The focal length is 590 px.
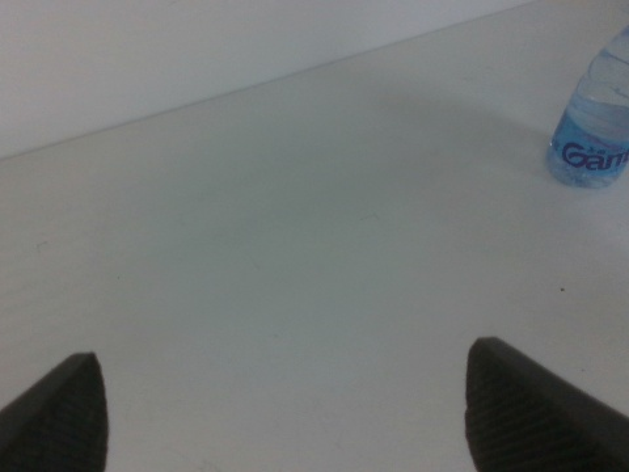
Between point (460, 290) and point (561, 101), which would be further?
point (561, 101)

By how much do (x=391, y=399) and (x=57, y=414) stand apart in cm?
33.4

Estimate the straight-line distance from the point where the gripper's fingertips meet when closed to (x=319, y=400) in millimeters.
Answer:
291

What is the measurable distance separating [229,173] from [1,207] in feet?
0.661

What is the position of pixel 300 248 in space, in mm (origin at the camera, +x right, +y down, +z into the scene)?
(-11, 10, 487)

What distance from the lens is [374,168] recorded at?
0.555m

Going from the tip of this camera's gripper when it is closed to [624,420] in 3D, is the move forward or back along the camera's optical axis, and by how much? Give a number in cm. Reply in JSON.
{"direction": "back", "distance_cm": 3.1}

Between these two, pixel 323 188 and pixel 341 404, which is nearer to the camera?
pixel 341 404

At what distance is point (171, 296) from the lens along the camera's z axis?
1.475ft

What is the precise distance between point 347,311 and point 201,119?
10.52 inches

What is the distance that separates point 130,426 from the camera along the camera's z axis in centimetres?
38.0

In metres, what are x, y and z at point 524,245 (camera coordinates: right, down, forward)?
(0.170, 0.008, 0.497)

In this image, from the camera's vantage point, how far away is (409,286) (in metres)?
0.465

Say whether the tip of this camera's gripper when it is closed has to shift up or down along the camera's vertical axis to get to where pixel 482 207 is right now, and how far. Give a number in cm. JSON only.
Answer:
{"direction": "up", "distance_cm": 5.5}

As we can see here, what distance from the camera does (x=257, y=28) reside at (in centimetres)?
59.0

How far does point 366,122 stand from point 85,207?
0.281 meters

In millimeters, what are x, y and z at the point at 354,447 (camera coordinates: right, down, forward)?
(25, 134, 379)

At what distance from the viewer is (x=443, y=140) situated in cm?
58.2

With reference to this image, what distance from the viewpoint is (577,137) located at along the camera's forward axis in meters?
0.505

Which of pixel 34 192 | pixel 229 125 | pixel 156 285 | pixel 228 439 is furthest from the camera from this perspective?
pixel 229 125

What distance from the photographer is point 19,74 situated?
0.500 meters

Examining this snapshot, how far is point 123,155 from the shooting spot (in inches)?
21.92

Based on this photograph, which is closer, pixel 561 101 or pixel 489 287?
pixel 489 287

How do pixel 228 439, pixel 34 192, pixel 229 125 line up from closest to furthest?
1. pixel 228 439
2. pixel 34 192
3. pixel 229 125

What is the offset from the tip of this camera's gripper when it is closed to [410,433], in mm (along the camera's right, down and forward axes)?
(66, 96, 268)

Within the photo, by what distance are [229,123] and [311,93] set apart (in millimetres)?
97

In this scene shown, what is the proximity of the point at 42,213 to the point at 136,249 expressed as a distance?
0.322ft
